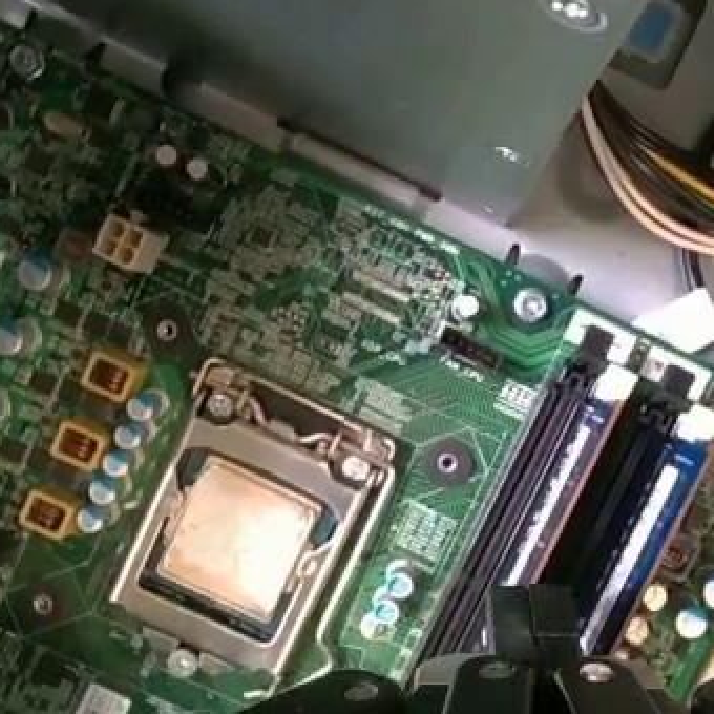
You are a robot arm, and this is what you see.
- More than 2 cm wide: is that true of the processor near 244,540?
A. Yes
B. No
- A
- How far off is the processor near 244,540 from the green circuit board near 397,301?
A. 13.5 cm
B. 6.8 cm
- B
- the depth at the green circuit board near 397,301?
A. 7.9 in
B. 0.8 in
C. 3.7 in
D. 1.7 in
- A
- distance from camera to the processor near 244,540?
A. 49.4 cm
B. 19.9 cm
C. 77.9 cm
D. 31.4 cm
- B
